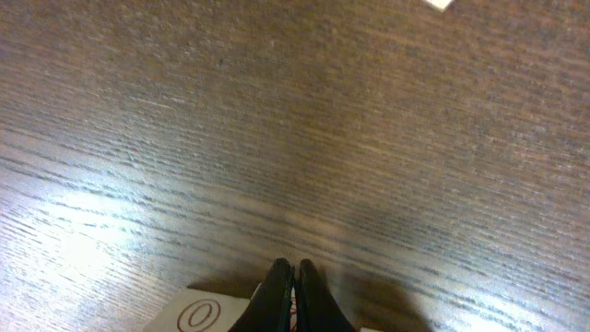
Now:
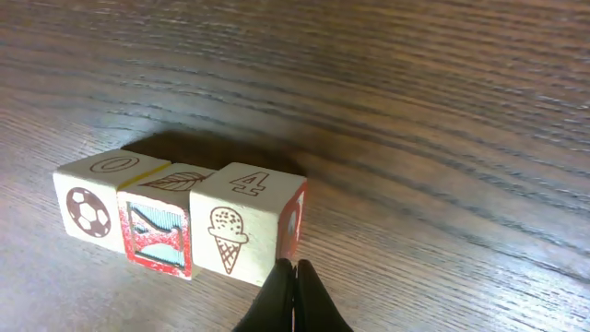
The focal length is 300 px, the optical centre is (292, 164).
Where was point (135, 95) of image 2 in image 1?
[197, 228]
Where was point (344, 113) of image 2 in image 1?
[421, 275]
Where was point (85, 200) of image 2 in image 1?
out of view
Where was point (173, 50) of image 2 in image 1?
[252, 194]
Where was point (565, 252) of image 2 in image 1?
out of view
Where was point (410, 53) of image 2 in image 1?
[487, 234]
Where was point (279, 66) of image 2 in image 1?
[363, 227]
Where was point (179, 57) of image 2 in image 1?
[257, 202]
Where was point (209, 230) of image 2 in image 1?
out of view
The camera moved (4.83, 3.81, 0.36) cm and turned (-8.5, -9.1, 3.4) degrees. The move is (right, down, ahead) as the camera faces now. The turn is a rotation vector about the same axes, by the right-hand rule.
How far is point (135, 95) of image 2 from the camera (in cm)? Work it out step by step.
Same point in image 1: (197, 228)
Lens distortion: small
With the camera's turn undone = (197, 228) rotated by (8.5, 9.1, -3.4) degrees = (251, 185)
Disparity in x = 251 − 135 = 116 px
Pixels from centre = 251 − 292 = -41 px
Depth = (focal length × move right − pixels from centre × move ahead) ÷ disparity = (300 × 4.83 − (-41) × 0.36) ÷ 116 = (1449 − (-14.76)) ÷ 116 = 1463.76 ÷ 116 = 12.6 cm
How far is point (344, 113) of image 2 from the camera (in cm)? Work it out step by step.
Same point in image 1: (421, 275)
Lens distortion: small
With the camera's turn undone = (421, 275) rotated by (8.5, 9.1, -3.4) degrees = (481, 224)
Disparity in x = 481 − 344 = 137 px
Pixels from centre = 481 − 292 = 189 px
Depth = (focal length × move right − pixels from centre × move ahead) ÷ disparity = (300 × 4.83 − 189 × 0.36) ÷ 137 = (1449 − 68.04) ÷ 137 = 1380.96 ÷ 137 = 10.1 cm
